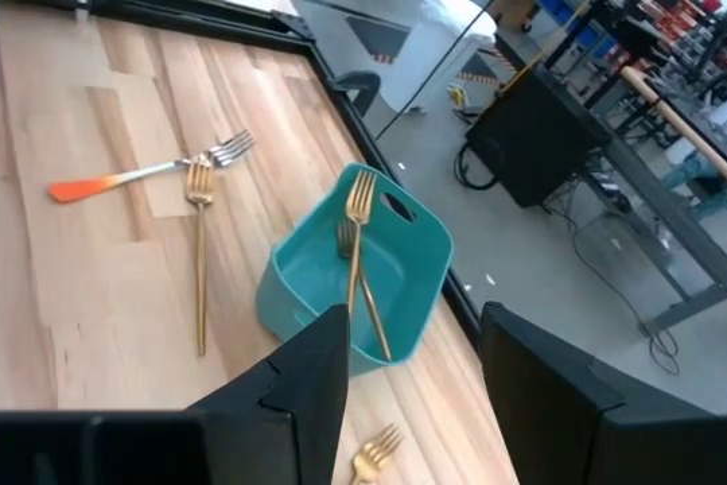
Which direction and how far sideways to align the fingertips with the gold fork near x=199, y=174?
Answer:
Left: 7.8 in
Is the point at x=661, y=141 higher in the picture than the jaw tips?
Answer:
Yes
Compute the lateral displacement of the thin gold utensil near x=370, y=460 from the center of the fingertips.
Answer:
Left: 0.7 in
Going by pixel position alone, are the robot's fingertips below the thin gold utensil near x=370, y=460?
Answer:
No
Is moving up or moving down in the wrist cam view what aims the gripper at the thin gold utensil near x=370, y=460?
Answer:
Down
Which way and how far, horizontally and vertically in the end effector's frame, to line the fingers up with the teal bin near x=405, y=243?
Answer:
Right: 0.8 in, then down: 4.7 in
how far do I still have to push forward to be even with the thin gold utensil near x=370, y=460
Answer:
7.3 in
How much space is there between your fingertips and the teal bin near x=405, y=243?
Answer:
15.6 in
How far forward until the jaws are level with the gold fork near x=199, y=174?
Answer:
14.0 in
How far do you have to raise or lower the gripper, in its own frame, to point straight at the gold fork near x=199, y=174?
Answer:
Down: 1.4 in
